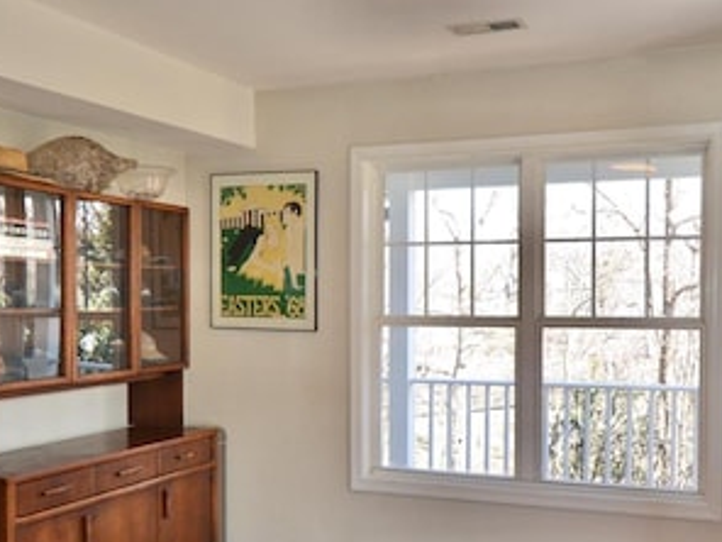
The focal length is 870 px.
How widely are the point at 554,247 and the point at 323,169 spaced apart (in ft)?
3.95

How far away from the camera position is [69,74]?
3314 mm

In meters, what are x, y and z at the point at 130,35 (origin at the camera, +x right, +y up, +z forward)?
(-0.90, 0.92, 3.53)

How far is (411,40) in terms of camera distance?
3.52 m

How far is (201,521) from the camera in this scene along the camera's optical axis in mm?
4006

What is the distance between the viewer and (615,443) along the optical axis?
4.38m

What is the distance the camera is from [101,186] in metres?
3.70

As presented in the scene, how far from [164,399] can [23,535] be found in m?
1.30

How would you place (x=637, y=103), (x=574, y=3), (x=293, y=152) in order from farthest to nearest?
(x=293, y=152) > (x=637, y=103) > (x=574, y=3)

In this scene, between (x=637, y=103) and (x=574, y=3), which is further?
(x=637, y=103)

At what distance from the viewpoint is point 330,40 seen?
3.53 m

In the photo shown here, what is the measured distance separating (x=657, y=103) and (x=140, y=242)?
2333mm

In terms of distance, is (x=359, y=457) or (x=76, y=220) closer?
(x=76, y=220)

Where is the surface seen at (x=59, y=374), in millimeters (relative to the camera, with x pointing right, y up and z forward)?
(-1174, -411, 3452)

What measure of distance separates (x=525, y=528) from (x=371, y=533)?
2.52 ft

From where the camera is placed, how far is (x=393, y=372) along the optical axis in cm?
433

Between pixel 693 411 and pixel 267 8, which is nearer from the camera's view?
pixel 267 8

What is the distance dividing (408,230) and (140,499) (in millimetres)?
1779

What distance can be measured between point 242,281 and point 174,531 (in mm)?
1289

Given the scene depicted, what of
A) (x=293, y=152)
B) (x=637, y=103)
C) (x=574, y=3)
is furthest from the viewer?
(x=293, y=152)

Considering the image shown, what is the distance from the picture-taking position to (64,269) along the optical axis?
3462 millimetres

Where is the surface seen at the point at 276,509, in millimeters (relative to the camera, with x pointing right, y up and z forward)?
(-422, -1211, 4373)

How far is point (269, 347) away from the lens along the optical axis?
441cm
